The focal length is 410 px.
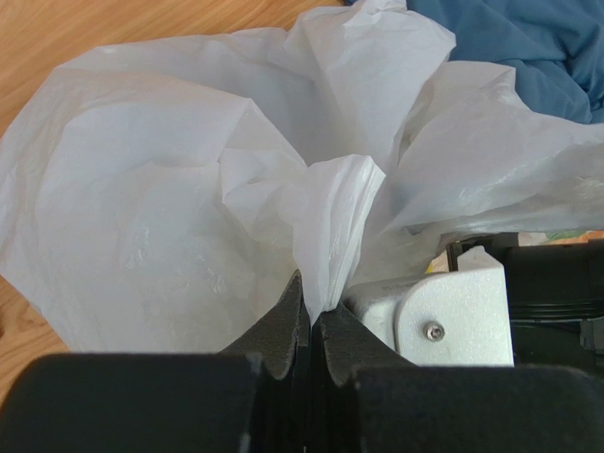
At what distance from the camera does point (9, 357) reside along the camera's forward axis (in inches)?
10.56

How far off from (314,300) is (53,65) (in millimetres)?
269

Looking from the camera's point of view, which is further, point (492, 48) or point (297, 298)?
point (492, 48)

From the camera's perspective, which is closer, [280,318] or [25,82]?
[280,318]

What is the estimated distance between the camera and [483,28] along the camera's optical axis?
35.0cm

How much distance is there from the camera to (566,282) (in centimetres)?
15.8

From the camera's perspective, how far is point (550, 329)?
0.513 ft

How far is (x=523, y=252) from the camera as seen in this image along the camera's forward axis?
6.73 inches

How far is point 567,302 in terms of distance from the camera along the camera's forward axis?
155 millimetres

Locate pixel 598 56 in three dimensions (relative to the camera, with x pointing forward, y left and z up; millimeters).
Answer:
(377, -282, 161)

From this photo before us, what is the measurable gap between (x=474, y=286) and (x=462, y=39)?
306 millimetres

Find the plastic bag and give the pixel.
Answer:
(141, 188)

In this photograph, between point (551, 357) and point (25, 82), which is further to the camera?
point (25, 82)

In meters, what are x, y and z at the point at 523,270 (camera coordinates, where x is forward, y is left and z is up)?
(0.166, -0.092, -0.018)

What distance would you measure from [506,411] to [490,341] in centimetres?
9.3

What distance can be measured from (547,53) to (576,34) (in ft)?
0.096

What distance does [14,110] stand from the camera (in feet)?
0.878

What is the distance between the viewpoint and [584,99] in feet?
1.262
